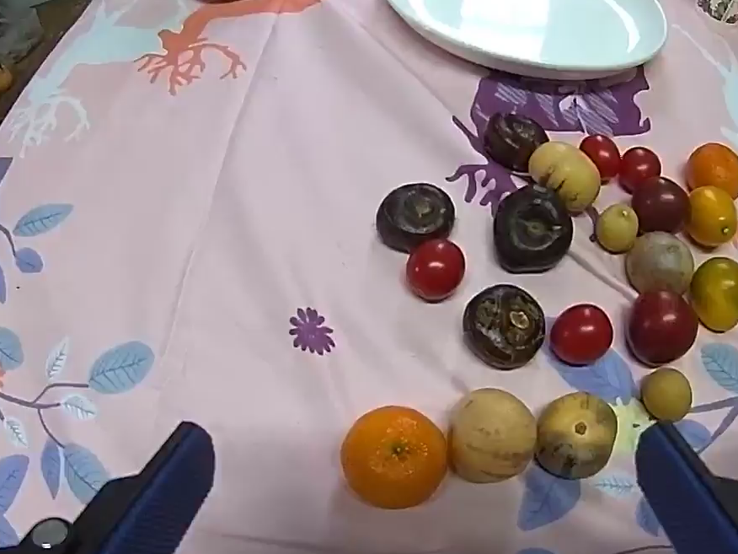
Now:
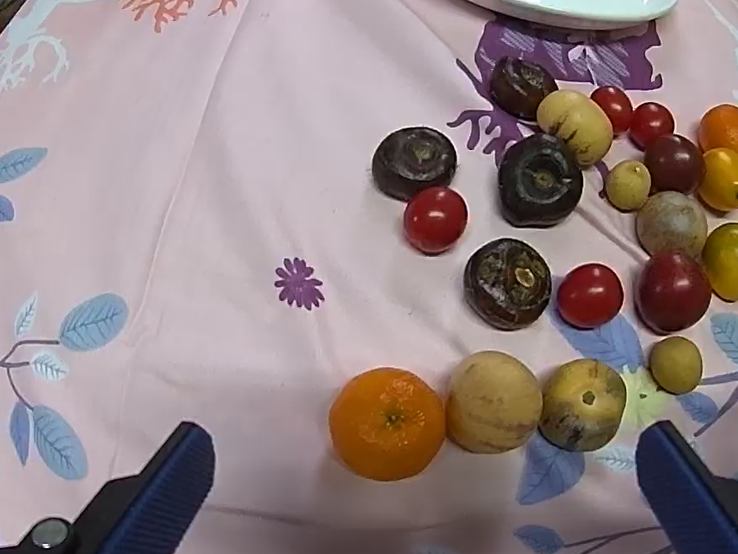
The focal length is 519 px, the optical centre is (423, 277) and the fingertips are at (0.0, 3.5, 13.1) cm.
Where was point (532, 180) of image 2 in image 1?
[525, 229]
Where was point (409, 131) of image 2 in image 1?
[409, 187]
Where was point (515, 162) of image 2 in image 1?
[509, 212]
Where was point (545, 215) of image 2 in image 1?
[538, 261]
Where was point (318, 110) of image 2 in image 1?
[326, 169]
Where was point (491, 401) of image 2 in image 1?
[489, 433]
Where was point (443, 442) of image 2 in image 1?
[446, 472]
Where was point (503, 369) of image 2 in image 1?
[500, 403]
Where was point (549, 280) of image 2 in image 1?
[543, 321]
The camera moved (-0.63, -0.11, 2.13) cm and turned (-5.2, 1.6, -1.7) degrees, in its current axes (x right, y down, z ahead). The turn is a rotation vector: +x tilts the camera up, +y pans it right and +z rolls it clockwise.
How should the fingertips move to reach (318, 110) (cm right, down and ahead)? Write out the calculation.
Match in image 1: (326, 169)
Lens distortion: small
Without the rotation = (326, 169) rotated by (5.2, -1.6, 1.7) degrees = (312, 115)
Disparity in x = 312 − 318 = -6 px, too small to triangulate
Depth ≈ 28.8 cm
Right of the camera ≈ -6.1 cm
Down from the camera ≈ -9.8 cm
From the fingertips = (right, down, depth) − fingertips = (-6.1, -9.8, 28.8) − (0.0, 3.5, 13.1) = (-6.1, -13.3, 15.7) cm
Would closing now pinch that exact spot? no
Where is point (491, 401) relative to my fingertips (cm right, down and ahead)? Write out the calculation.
Match in image 1: (489, 433)
Lens distortion: small
Without the rotation = (489, 433) rotated by (5.2, -1.6, 1.7) degrees = (469, 384)
Disparity in x = 469 − 491 = -22 px
Pixels from centre = 469 − 423 = 46 px
Depth = (focal length × move right − pixels from centre × move ahead) ÷ disparity = (519 × (-0.63) − 46 × 2.13) ÷ (-22) = (-326.97 − 97.98) ÷ (-22) = -424.95 ÷ (-22) = 19.3 cm
Right of the camera = (x − centre x) × depth ÷ focal length = (491 − 423) × 19.3 ÷ 519 = 2.5 cm
Down from the camera = (y − centre y) × depth ÷ focal length = (401 − 277) × 19.3 ÷ 519 = 4.6 cm
From the fingertips = (right, down, depth) − fingertips = (2.5, 4.6, 19.3) − (0.0, 3.5, 13.1) = (2.5, 1.1, 6.2) cm
Would closing now pinch that exact spot? no
